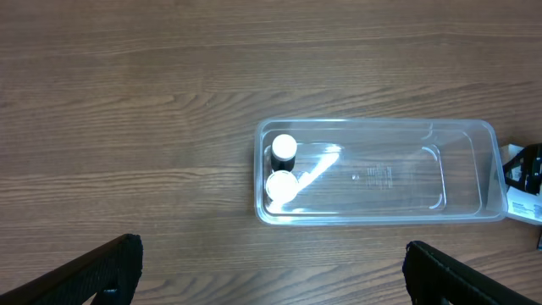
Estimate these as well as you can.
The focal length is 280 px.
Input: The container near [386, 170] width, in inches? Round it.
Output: 5 in.
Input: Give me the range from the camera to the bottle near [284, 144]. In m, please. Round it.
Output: 0.32 m.
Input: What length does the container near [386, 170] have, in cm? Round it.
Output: 32 cm.
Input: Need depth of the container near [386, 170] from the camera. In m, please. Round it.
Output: 0.45 m.
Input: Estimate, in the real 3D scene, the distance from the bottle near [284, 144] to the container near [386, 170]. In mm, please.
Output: 213 mm.
